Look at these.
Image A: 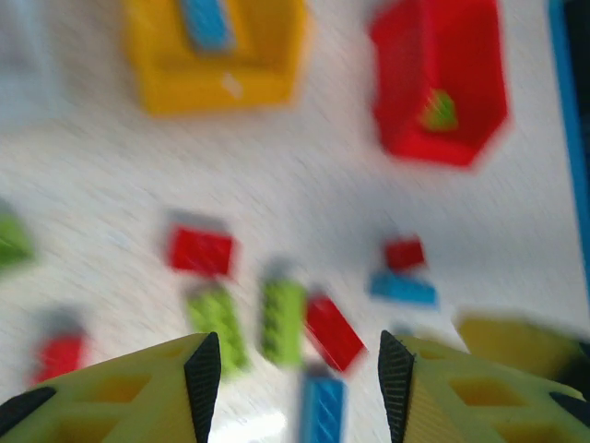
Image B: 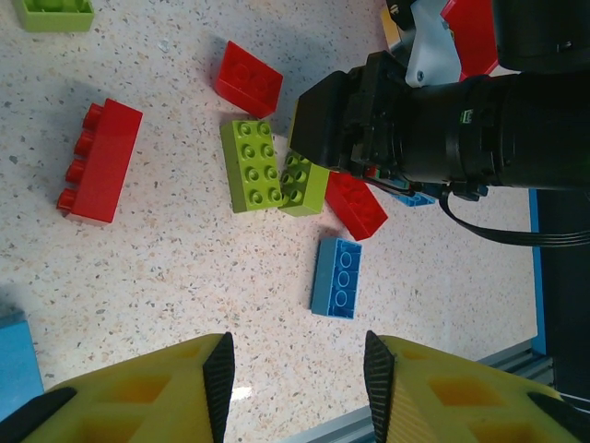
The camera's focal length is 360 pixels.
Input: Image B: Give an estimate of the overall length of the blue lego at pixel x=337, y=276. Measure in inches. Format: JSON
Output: {"value_in": 2.6}
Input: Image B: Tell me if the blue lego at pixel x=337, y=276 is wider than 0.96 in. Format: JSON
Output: {"value": true}
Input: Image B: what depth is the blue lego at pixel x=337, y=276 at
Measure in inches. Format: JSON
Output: {"value_in": 11.7}
